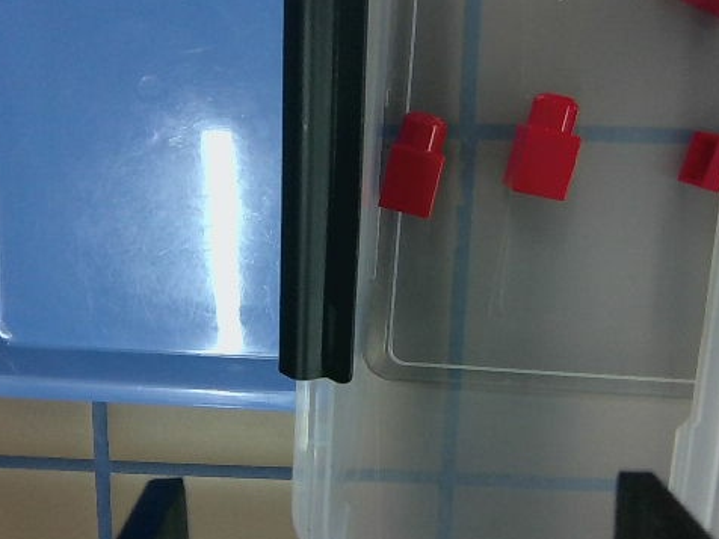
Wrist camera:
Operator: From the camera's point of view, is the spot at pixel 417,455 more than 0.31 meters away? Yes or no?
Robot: Yes
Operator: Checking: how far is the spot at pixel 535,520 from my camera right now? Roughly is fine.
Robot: 0.47 meters
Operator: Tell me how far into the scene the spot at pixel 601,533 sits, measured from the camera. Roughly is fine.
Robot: 0.48 meters
